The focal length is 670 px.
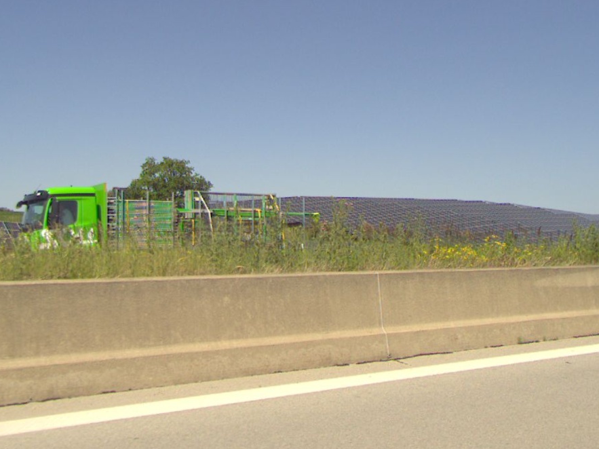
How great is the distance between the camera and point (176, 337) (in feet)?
19.9

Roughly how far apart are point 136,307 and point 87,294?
488 millimetres

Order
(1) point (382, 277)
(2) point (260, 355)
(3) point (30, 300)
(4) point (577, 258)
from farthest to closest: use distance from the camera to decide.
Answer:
(4) point (577, 258), (1) point (382, 277), (2) point (260, 355), (3) point (30, 300)

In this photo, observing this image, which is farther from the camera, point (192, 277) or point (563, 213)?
point (563, 213)

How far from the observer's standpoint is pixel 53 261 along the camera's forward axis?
613cm

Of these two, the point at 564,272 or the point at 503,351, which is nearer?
the point at 503,351

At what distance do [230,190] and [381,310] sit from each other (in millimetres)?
16181

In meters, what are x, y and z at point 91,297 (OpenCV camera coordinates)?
(-1.80, 0.60, 5.59)

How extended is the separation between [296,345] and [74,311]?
2.33m

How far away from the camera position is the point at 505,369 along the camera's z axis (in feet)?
22.6

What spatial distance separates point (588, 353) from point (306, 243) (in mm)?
3380

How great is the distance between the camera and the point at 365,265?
7.64 metres

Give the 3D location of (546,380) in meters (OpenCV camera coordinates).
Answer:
(2.28, 1.40, 6.57)

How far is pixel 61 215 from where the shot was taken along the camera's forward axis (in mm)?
7470

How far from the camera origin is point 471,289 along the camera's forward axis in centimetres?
858

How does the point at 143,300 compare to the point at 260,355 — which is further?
the point at 260,355

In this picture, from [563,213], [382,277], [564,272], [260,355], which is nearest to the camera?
[260,355]

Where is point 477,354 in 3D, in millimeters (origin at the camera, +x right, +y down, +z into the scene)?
(1918, 1367, 7600)

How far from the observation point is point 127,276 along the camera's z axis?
231 inches

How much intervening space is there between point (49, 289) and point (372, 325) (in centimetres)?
364

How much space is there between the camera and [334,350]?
7.12 metres

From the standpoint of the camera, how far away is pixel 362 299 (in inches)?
295

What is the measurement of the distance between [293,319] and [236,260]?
2.78 feet
